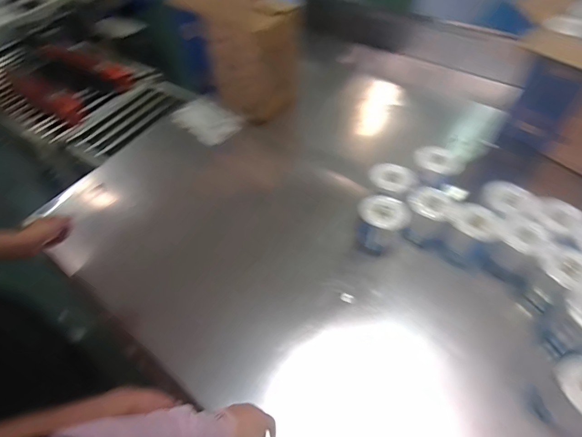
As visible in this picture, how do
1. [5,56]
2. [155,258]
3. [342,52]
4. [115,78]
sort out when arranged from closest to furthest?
[155,258] < [5,56] < [115,78] < [342,52]

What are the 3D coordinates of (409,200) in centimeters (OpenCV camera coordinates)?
(29.2, -4.5, 93.1)

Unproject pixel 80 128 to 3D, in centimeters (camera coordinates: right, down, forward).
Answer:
(-102.4, -43.4, 163.5)

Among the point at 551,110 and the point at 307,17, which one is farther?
the point at 307,17

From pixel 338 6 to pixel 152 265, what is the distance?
5.345ft

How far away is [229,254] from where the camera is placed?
1.245 metres

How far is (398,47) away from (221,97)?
4.671ft

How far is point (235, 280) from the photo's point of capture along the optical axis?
1260 millimetres

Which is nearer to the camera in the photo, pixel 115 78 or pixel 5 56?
pixel 5 56

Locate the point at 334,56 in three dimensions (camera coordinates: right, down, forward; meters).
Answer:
(0.253, -0.964, 2.168)

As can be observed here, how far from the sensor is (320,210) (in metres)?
1.427

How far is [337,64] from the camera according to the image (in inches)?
87.20

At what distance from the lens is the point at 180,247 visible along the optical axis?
1134 millimetres

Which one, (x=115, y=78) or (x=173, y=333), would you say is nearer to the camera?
(x=173, y=333)

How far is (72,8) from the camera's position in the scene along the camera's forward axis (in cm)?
140.3

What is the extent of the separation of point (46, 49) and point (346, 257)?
5.197ft

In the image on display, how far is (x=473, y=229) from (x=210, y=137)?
877 millimetres

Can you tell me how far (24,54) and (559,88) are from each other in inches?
75.09

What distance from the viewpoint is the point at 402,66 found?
2.314 m

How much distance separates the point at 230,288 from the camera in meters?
1.231

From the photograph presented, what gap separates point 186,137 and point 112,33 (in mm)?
968

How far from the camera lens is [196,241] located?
1165 mm

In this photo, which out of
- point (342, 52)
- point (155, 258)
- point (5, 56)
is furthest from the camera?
point (342, 52)
